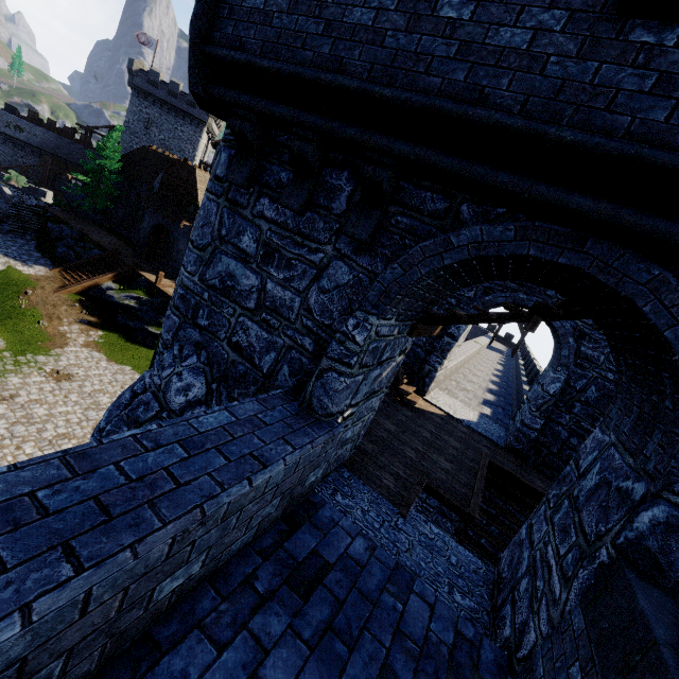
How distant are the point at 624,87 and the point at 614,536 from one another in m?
3.56

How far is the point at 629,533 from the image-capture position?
2.82 metres

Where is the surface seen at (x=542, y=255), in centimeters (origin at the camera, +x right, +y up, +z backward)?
(182, 76, -304)

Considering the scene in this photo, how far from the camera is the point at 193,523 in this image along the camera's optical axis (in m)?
2.23

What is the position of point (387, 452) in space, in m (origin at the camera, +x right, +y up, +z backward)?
(1.02, -2.39, -7.17)

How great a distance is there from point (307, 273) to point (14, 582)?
3.52 metres

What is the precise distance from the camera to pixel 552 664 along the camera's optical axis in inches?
111

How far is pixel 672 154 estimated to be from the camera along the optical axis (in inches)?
90.4

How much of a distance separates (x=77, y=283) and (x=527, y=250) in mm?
29598

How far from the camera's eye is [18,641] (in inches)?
57.5

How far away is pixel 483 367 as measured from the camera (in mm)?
23812

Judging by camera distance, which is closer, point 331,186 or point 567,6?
point 567,6

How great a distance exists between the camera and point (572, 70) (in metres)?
2.56

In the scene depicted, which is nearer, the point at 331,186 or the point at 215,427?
the point at 215,427

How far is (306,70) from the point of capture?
140 inches

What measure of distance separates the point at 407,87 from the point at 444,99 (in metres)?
0.38

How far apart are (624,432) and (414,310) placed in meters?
2.75

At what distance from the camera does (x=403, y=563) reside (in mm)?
4621

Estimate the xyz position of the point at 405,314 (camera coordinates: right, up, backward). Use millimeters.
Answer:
(886, 333, -4535)

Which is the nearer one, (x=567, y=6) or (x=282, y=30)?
(x=567, y=6)

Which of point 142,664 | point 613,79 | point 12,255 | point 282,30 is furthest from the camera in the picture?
point 12,255

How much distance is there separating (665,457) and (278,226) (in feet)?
15.1

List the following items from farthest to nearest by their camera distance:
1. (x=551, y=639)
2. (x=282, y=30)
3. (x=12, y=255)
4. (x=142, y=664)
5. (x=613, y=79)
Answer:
(x=12, y=255), (x=282, y=30), (x=551, y=639), (x=613, y=79), (x=142, y=664)
